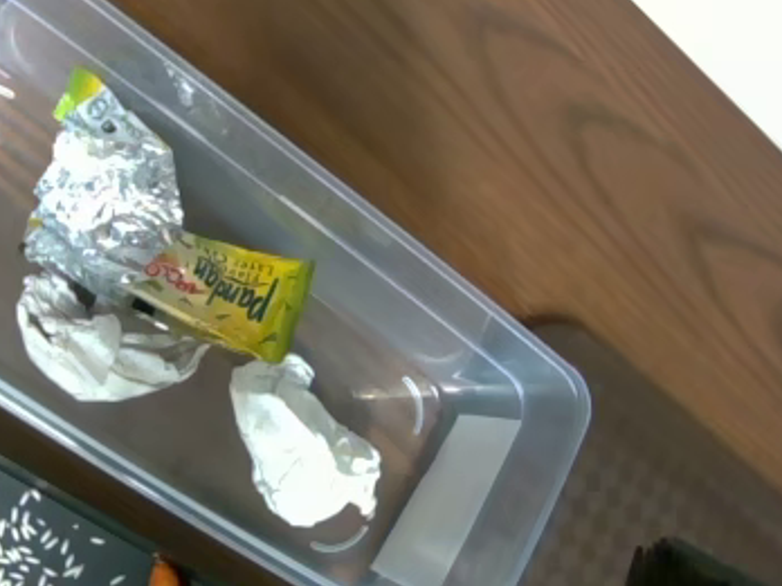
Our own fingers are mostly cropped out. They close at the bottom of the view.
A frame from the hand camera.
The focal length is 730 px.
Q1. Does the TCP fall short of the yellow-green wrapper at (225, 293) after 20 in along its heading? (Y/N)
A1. N

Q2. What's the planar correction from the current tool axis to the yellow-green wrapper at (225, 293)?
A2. left by 1.0 in, down by 2.2 in

